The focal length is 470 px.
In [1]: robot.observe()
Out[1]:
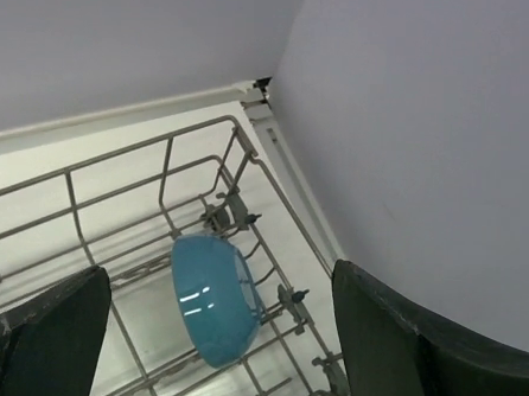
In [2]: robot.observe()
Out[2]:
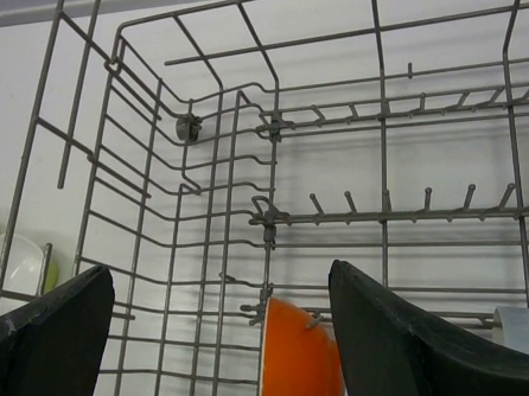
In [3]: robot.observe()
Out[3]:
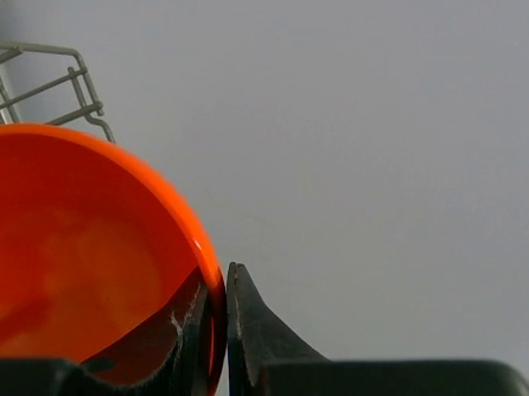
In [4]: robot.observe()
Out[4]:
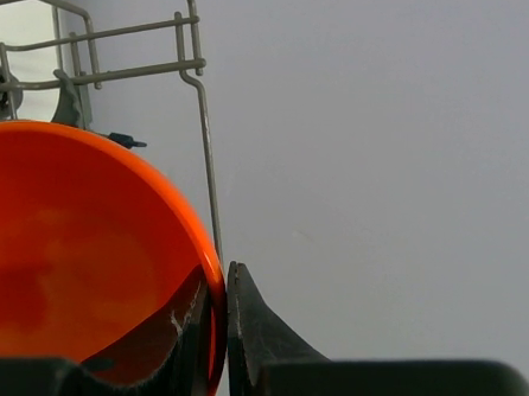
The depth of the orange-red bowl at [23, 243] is 16.8 cm.
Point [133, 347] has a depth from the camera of 8.1 cm.
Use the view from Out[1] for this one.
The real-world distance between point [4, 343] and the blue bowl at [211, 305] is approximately 27.1 cm.
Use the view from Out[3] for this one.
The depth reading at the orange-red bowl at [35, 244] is 16.7 cm.
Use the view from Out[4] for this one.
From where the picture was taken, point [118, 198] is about 15.7 cm away.
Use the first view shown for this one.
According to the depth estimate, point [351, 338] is 12.6 cm from the camera.
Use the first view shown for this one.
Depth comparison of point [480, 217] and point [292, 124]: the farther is point [292, 124].
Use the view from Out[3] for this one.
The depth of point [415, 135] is 43.0 cm.
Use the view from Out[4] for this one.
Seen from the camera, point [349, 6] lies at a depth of 42.0 cm.
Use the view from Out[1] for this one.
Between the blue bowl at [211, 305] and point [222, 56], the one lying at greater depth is point [222, 56].
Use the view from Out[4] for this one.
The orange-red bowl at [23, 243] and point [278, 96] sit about 30.7 cm from each other.
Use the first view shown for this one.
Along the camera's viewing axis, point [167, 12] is 47.0 cm out.
